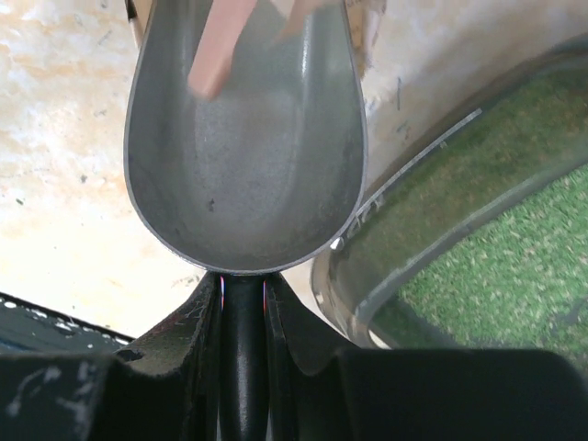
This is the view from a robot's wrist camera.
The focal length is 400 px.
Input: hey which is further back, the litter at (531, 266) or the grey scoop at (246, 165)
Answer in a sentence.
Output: Between the litter at (531, 266) and the grey scoop at (246, 165), the greater distance from the camera belongs to the litter.
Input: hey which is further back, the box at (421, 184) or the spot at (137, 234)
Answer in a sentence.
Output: Between the box at (421, 184) and the spot at (137, 234), the greater distance from the camera belongs to the spot at (137, 234).
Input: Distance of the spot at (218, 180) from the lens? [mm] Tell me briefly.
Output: The spot at (218, 180) is at a depth of 145 millimetres.
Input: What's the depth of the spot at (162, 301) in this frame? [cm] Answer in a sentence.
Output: The camera is separated from the spot at (162, 301) by 39.8 centimetres.
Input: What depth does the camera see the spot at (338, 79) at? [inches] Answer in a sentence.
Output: From the viewpoint of this photo, the spot at (338, 79) is 5.7 inches away.
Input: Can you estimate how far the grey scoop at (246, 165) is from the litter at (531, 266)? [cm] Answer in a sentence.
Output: From the litter at (531, 266) to the grey scoop at (246, 165) it is 32.1 centimetres.
